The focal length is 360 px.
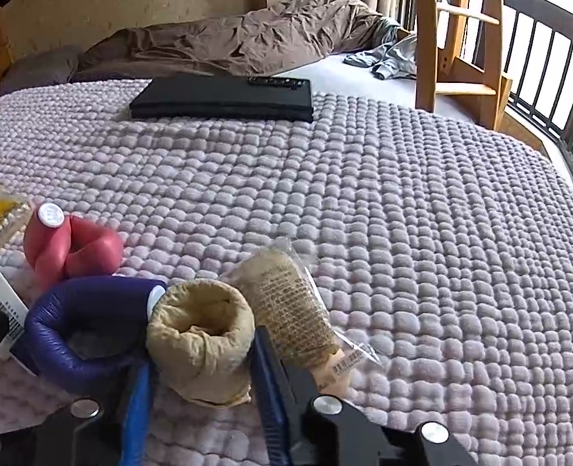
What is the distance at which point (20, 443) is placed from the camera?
53 millimetres

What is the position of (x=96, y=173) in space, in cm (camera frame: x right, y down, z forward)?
(-13.3, -4.5, 23.1)

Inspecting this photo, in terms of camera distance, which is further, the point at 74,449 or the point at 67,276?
the point at 67,276

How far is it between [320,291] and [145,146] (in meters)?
0.174

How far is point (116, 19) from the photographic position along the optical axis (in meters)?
1.820

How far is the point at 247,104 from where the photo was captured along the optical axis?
0.281m

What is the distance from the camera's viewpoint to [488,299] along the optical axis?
0.578 feet

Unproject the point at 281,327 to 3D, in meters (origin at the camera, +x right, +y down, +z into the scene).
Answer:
(-0.001, 0.036, 0.137)

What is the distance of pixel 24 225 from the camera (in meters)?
0.191

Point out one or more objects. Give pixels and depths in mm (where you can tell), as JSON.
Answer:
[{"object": "beige rolled sock", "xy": [203, 340], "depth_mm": 97}, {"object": "clear wrapper", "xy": [294, 311]}]

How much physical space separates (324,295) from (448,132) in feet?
0.739

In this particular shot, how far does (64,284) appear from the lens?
122 mm

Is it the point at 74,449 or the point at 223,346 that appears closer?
the point at 74,449

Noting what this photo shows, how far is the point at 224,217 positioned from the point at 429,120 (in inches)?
8.80

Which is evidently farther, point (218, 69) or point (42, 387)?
point (218, 69)

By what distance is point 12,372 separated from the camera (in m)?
0.122

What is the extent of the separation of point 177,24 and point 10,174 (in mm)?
1818

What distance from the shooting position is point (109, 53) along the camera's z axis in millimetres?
1416
